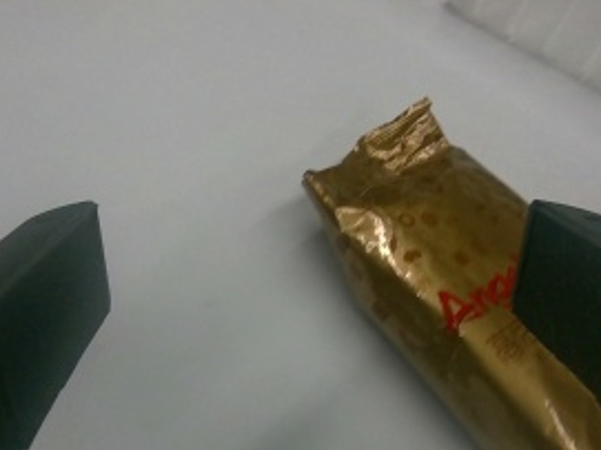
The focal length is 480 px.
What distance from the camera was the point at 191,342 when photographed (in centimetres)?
16.5

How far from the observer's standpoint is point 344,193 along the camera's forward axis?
7.12 inches

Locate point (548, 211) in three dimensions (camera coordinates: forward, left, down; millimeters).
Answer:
(87, -44, -2)

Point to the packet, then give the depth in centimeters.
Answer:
(429, 295), 15.3 centimeters

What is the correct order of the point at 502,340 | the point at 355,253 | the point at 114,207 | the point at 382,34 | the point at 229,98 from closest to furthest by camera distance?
the point at 502,340 < the point at 355,253 < the point at 114,207 < the point at 229,98 < the point at 382,34

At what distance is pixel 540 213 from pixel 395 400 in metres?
0.095

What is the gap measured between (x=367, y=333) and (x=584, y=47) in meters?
0.219

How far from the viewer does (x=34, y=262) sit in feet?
0.234

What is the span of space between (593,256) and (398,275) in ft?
0.273

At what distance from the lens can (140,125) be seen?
0.753 ft

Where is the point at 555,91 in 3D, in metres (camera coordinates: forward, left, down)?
(0.284, -0.146, -0.076)

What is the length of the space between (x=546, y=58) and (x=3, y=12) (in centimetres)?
32.5

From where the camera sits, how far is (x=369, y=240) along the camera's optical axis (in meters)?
0.167

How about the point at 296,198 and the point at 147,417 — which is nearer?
the point at 147,417

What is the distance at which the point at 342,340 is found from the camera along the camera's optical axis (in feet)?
0.566

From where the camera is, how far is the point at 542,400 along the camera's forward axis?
0.439 feet

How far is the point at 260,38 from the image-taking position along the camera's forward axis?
0.942 ft

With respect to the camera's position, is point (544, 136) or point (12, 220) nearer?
point (12, 220)
